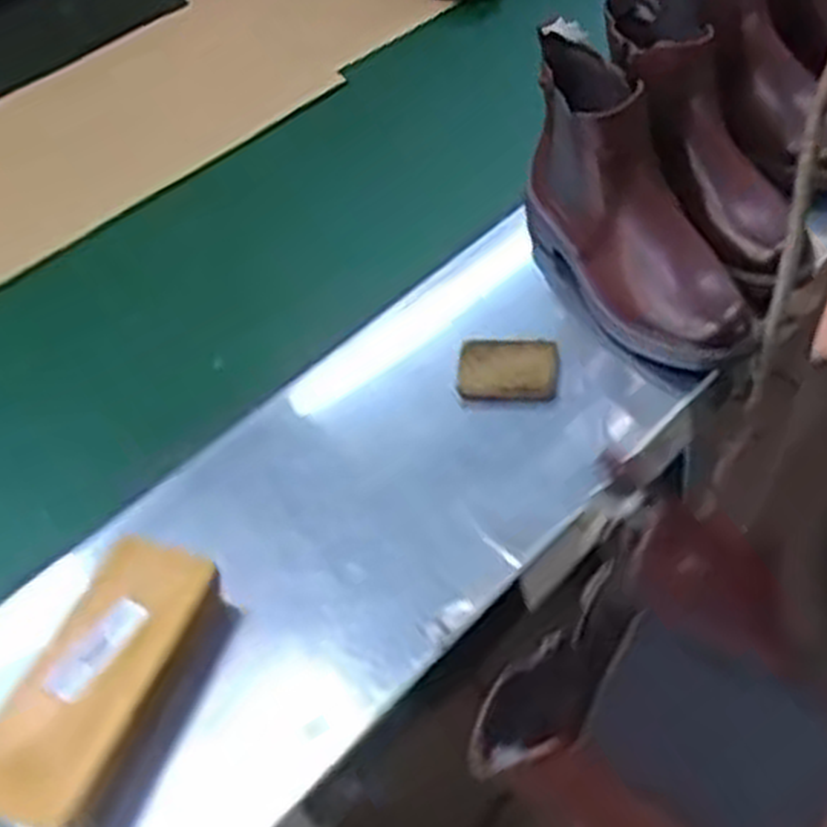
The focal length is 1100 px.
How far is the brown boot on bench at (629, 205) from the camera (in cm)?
79.2
